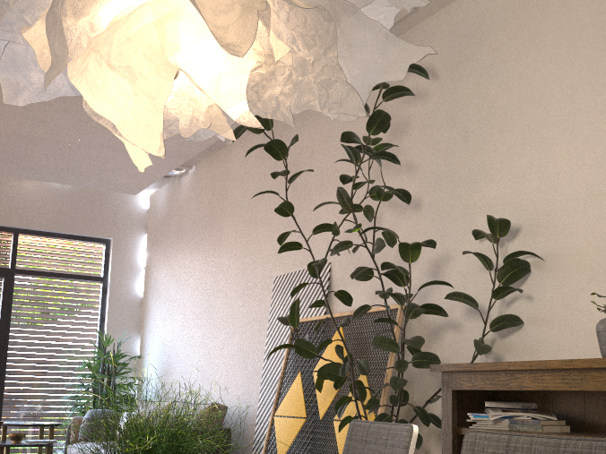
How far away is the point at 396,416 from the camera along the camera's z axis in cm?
440

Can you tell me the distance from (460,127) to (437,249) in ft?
2.55

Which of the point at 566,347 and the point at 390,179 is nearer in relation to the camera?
the point at 566,347

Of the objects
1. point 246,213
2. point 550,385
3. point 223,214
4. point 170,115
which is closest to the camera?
point 170,115

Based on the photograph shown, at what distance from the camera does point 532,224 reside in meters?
4.30

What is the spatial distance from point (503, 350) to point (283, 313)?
2.61m

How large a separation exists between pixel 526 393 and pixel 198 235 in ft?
17.1

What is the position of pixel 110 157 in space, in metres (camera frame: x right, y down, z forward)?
(-2.02, -0.73, 8.44)

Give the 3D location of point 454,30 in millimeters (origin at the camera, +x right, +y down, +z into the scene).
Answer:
(983, -1268, 5154)

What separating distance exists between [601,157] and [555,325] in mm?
889

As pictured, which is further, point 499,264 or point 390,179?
point 390,179

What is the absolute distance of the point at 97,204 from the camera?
399 inches

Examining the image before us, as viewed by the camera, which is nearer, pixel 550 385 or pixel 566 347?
pixel 550 385

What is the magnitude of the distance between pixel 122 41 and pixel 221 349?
6.47 meters

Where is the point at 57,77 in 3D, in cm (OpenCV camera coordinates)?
(-61, -37, 200)

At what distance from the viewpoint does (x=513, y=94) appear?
4.58 m

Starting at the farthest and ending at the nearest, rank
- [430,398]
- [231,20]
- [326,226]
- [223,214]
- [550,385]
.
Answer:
[223,214] → [326,226] → [430,398] → [550,385] → [231,20]

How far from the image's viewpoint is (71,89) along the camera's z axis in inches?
81.6

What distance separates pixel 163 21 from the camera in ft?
5.16

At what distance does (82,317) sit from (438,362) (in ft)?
22.0

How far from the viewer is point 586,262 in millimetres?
3937

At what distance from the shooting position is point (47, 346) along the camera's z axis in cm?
969

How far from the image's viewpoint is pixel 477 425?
3929 mm
